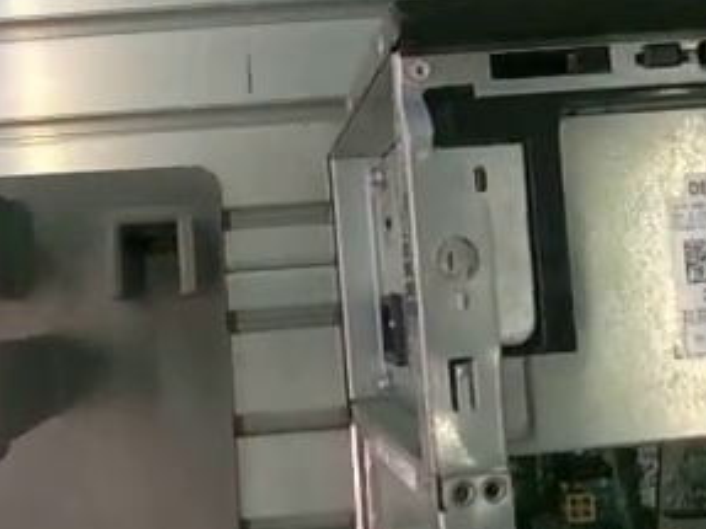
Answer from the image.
Operator: Which is the more distant of the surface at 665,308 and the surface at 84,271?
Robot: surface at 84,271
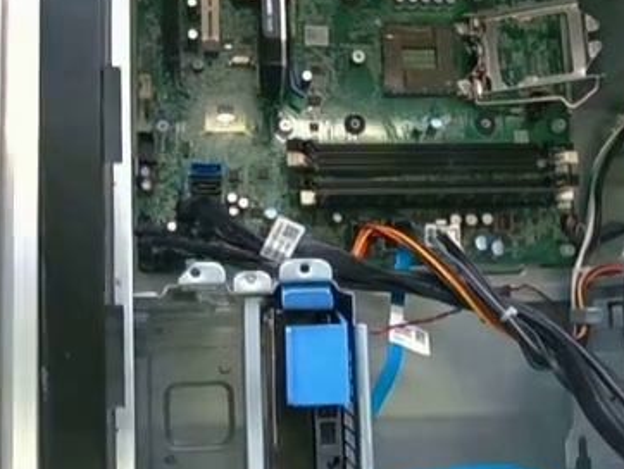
Operator: Which is the more distant of the surface at 373,299 and the surface at 111,71?
Robot: surface at 373,299
